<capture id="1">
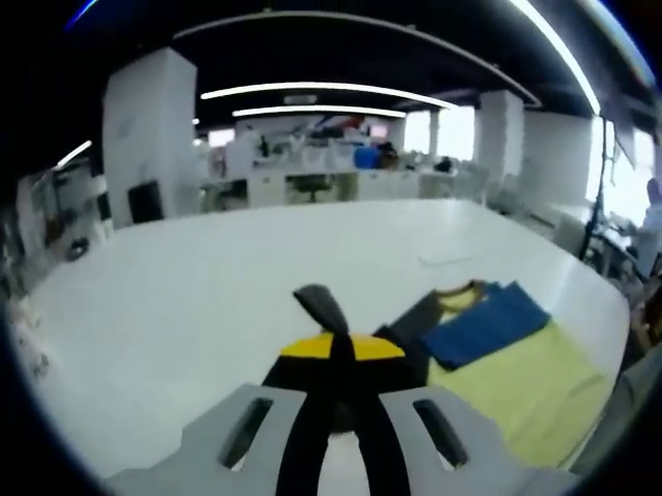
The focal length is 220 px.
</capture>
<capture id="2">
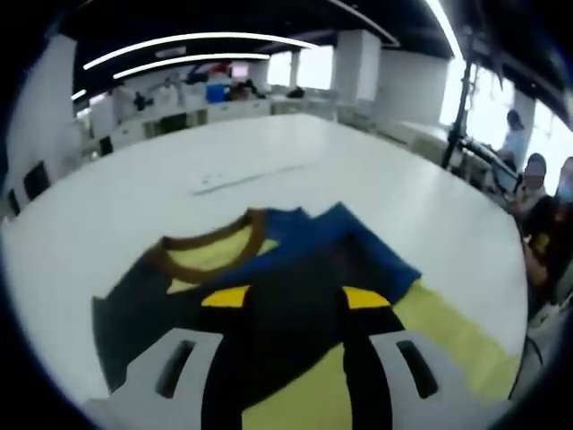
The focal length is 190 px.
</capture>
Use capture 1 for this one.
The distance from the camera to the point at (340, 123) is 5.61 meters.
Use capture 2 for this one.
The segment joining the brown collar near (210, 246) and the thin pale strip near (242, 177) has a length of 0.18 meters.
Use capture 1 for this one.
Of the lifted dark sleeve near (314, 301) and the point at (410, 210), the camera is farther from the point at (410, 210).
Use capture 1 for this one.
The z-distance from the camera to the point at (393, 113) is 5.56 meters.
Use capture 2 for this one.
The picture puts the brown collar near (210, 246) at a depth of 0.20 meters.
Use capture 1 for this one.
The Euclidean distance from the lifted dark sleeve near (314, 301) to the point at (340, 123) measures 6.45 meters.
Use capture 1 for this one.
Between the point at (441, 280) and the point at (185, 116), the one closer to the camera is the point at (441, 280).
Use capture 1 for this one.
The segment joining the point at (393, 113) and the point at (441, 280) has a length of 6.56 meters.
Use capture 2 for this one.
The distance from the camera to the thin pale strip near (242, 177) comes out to 0.34 meters.
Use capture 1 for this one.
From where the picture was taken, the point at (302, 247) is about 0.60 meters away.
